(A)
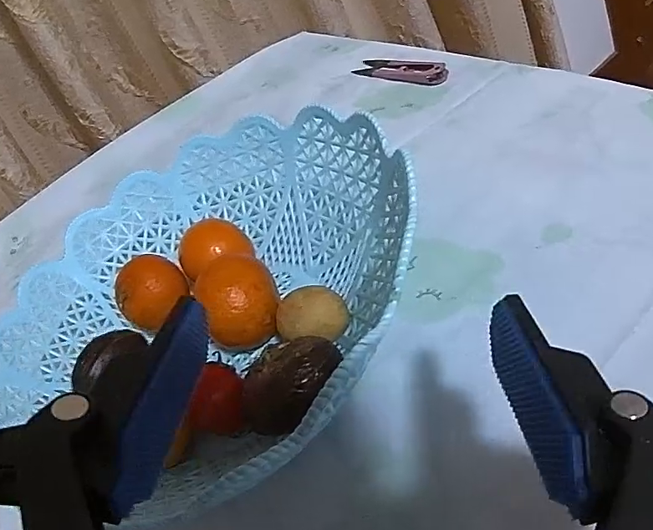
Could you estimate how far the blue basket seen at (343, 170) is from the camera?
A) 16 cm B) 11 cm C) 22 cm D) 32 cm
C)
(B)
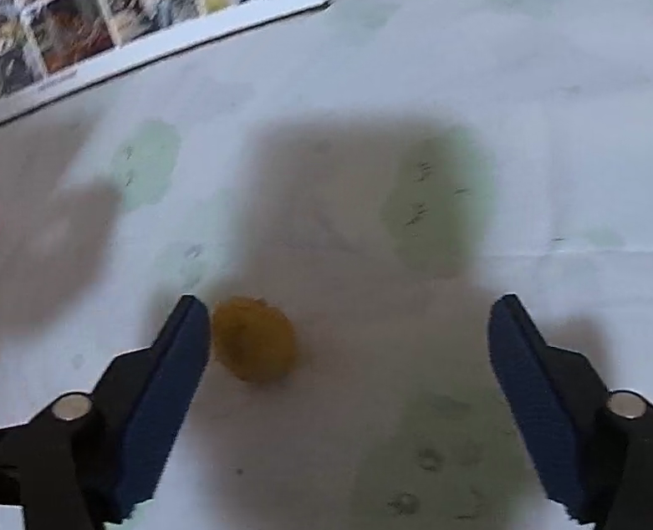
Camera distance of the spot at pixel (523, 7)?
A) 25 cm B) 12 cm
A)
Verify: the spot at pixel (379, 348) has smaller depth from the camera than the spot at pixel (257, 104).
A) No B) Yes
B)
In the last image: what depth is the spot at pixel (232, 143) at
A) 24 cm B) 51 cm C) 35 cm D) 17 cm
A)
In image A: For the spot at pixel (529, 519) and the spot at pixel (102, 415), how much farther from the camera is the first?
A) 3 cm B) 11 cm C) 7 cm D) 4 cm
D)
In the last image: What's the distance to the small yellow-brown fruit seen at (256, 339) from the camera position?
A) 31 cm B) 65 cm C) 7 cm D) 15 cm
D)
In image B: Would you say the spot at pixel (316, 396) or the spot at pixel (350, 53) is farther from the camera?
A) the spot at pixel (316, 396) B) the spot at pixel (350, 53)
B)
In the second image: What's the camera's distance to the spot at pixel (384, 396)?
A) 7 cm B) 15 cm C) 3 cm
B)
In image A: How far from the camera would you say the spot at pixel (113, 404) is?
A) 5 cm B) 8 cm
B)
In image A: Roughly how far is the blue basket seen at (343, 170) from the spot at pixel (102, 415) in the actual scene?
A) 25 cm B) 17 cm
B)
